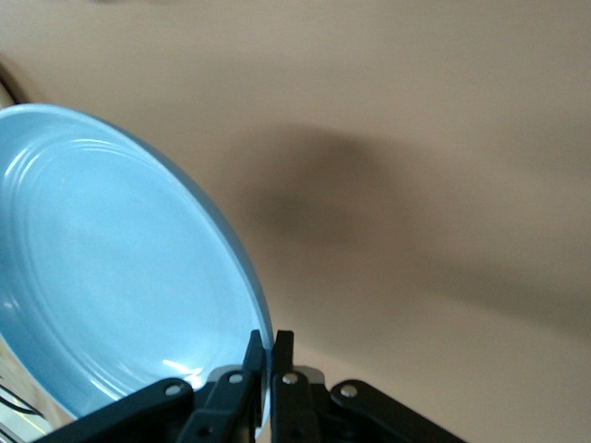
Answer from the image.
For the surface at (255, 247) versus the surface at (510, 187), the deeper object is the surface at (255, 247).
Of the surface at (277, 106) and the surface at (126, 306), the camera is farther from the surface at (277, 106).
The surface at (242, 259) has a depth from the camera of 13 cm.
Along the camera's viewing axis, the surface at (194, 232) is 16 cm out.
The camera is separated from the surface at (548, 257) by 22 cm.
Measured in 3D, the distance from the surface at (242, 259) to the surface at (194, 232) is 4 cm.
